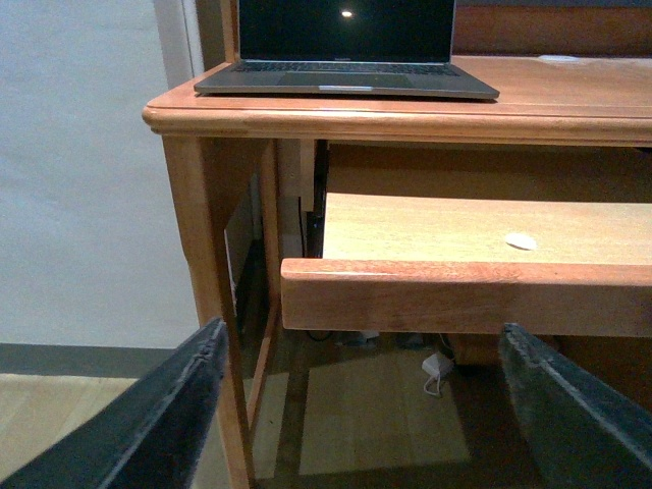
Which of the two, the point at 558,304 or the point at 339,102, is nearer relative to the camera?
the point at 558,304

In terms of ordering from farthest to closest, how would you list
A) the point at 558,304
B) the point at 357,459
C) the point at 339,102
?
the point at 357,459 > the point at 339,102 > the point at 558,304

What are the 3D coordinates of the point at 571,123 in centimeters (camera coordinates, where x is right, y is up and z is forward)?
(21.5, 11.1, 35.3)

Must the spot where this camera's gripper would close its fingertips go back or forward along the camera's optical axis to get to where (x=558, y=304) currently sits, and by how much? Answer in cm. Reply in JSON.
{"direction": "forward", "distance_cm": 16.1}

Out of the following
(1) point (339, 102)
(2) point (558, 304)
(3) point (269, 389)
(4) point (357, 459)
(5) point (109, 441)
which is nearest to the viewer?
(5) point (109, 441)

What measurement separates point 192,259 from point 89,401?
2.366 feet

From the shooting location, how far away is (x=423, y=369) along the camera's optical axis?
1050mm

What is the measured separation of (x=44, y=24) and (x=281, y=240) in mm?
613

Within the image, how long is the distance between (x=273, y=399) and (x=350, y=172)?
698 mm

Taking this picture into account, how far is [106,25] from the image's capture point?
59.1 cm

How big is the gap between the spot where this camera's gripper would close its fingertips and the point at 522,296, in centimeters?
19.7

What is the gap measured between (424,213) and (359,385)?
0.733 m

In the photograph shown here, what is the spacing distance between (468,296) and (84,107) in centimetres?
67.3

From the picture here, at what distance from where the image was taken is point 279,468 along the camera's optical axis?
0.831 meters

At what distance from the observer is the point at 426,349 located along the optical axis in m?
1.107

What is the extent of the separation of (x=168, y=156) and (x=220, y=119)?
0.074 m

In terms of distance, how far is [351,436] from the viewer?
893mm

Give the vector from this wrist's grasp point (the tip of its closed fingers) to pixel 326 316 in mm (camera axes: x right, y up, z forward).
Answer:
(-8, -23, 171)

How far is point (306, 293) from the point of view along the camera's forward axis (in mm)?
263

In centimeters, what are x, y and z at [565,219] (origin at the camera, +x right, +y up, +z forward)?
(21.9, 2.8, 36.8)

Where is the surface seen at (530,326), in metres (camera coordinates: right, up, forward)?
(0.138, -0.051, 0.273)

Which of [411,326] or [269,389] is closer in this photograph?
[411,326]

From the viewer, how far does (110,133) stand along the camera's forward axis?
0.673 m

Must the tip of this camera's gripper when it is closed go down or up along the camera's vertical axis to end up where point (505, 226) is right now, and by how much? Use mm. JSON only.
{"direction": "up", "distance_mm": 42}

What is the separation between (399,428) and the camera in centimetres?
91.2

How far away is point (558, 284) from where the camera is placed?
0.838ft

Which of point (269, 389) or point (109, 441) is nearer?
point (109, 441)
